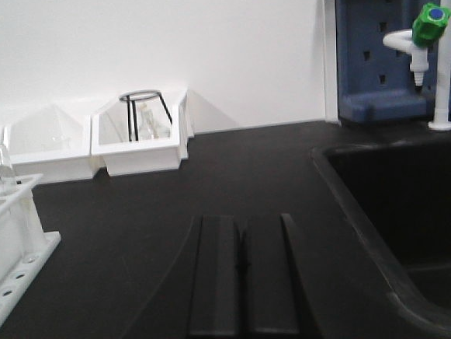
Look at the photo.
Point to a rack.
column 11, row 249
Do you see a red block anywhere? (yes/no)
no
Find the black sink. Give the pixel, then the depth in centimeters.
column 426, row 222, 75 centimetres
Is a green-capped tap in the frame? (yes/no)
yes
